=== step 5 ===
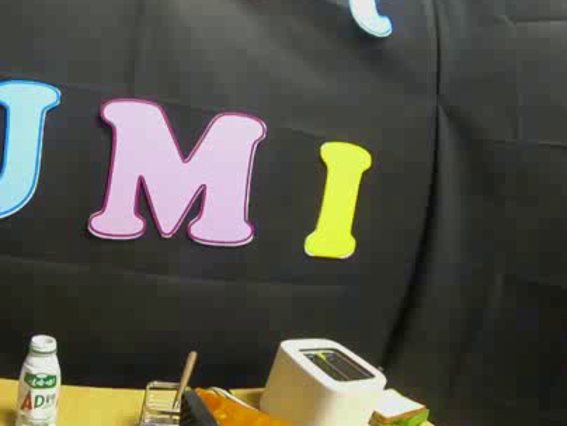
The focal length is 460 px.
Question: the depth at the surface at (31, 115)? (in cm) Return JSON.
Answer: {"estimate_cm": 72.3}

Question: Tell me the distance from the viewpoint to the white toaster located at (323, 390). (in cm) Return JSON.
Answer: {"estimate_cm": 63.5}

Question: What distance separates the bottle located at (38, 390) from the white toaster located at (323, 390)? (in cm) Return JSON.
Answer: {"estimate_cm": 41.5}

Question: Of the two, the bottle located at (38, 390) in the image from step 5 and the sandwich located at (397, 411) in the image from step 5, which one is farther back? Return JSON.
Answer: {"estimate": "sandwich"}

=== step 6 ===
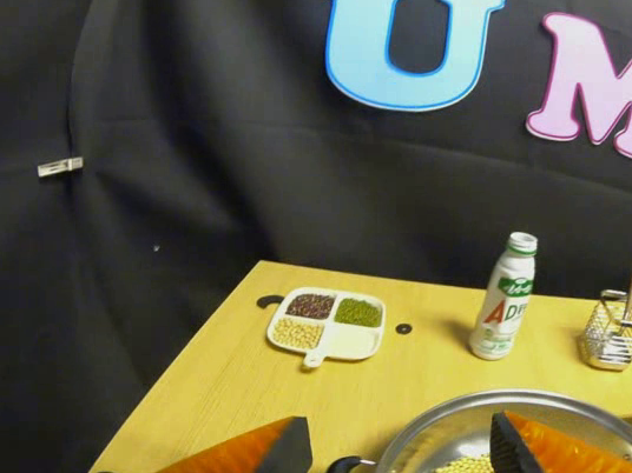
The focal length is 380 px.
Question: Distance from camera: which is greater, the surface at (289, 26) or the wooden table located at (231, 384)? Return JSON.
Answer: {"estimate": "surface at (289, 26)"}

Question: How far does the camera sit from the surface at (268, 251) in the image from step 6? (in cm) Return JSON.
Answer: {"estimate_cm": 74.5}

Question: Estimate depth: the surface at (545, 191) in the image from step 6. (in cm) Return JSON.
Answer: {"estimate_cm": 62.4}

